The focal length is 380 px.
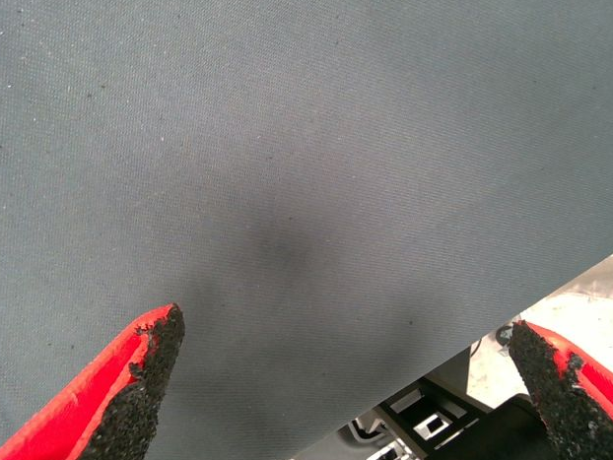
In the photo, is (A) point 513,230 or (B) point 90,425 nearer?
(B) point 90,425

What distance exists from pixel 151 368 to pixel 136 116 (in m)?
0.08

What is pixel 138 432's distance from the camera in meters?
0.07

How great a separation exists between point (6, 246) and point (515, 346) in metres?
0.15

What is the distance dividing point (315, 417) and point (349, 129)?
0.12 m

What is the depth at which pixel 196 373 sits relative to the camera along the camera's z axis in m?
0.14

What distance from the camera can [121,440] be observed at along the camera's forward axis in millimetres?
69

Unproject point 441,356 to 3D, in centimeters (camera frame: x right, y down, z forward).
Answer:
(6.1, 5.7, 17.2)

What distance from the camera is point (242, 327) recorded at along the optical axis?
0.14 meters

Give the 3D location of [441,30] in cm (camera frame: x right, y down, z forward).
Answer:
(5.3, -7.9, 14.9)

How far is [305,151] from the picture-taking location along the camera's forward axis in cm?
14.2

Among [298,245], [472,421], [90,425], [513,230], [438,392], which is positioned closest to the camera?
[90,425]

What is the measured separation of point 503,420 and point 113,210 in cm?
47.6

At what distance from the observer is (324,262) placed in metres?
0.15

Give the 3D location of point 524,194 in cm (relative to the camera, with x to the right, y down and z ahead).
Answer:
(9.9, -1.6, 17.1)

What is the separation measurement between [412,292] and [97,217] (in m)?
0.12

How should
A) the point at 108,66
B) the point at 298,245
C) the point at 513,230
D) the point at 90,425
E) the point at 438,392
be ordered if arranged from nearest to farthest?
1. the point at 90,425
2. the point at 108,66
3. the point at 298,245
4. the point at 513,230
5. the point at 438,392

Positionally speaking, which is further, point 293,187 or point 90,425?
point 293,187

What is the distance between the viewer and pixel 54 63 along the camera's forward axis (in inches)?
4.65

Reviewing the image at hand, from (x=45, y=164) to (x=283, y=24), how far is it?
91 millimetres

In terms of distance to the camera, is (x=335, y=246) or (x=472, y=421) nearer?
(x=335, y=246)

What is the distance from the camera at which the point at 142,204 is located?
0.428 ft

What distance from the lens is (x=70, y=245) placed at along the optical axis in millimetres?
126
